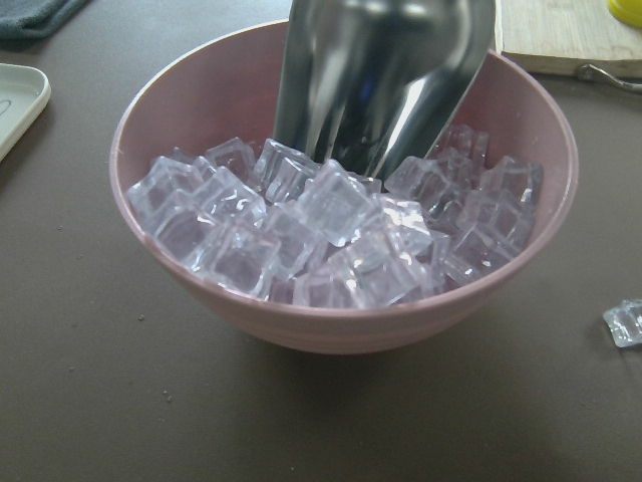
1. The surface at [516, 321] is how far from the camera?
About 26.3 cm from the camera.
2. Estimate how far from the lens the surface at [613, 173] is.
It's about 31.9 cm away.
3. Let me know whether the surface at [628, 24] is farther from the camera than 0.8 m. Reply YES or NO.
NO
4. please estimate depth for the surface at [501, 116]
Roughly 23.0 cm.
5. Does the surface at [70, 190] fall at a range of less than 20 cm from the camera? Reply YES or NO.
NO
